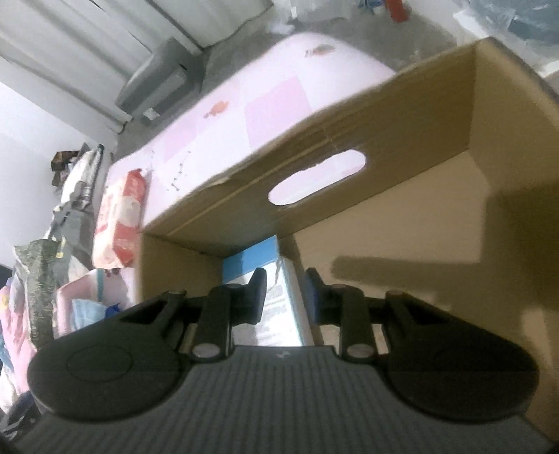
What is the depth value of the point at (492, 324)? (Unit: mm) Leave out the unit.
147
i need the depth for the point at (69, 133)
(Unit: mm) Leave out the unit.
1842
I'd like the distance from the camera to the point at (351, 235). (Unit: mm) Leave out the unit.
239
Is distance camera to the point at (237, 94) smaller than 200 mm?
no
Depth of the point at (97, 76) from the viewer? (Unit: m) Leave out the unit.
1.624
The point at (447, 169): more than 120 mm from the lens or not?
yes
